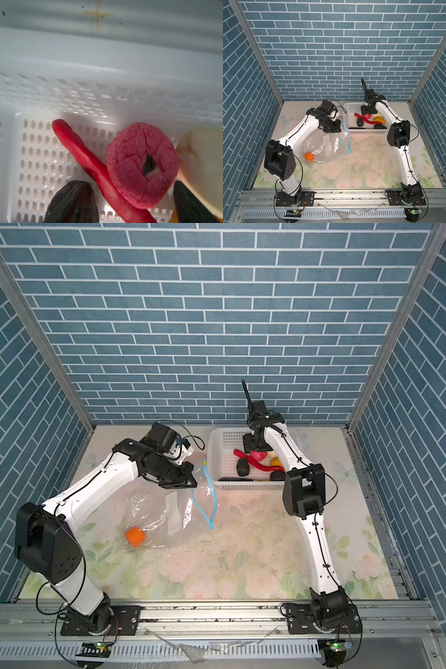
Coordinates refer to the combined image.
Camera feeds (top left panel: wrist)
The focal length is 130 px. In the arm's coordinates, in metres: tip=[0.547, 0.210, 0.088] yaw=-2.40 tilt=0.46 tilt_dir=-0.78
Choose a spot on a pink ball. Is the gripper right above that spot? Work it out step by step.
Pink ball: at (141, 164)
Where the gripper would land: (126, 188)
Gap right in the picture ≈ 0.011 m
Gap up in the picture ≈ 0.017 m
Picture right, in the arm's axes = (cos(yaw), sin(yaw)) = (cos(-2.40), sin(-2.40)) = (-0.737, -0.675)
Picture up, in the arm's axes = (-sin(yaw), cos(yaw)) = (0.675, -0.737)
Move = gap right × picture right + gap up × picture up = 0.011 × (-0.737, -0.675) + 0.017 × (0.675, -0.737) = (0.003, -0.020) m
Target = tip + move = (0.547, 0.210) + (0.003, -0.020) = (0.550, 0.190) m
Length of the move = √(0.003² + (-0.020)²) = 0.02022 m
Lined up (within 0.02 m)? 0.02022 ≥ 0.02, so no
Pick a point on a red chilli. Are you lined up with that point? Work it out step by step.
Red chilli: at (93, 164)
Where the gripper would land: (126, 188)
Gap right in the picture ≈ -0.034 m
Gap up in the picture ≈ 0.006 m
Picture right, in the arm's axes = (cos(yaw), sin(yaw)) = (cos(-2.40), sin(-2.40)) = (-0.737, -0.675)
Picture up, in the arm's axes = (-sin(yaw), cos(yaw)) = (0.675, -0.737)
Move = gap right × picture right + gap up × picture up = -0.034 × (-0.737, -0.675) + 0.006 × (0.675, -0.737) = (0.029, 0.019) m
Target = tip + move = (0.547, 0.210) + (0.029, 0.019) = (0.576, 0.229) m
Length of the move = √(0.029² + 0.019²) = 0.035 m
Lined up (within 0.02 m)? 0.035 ≥ 0.02, so no
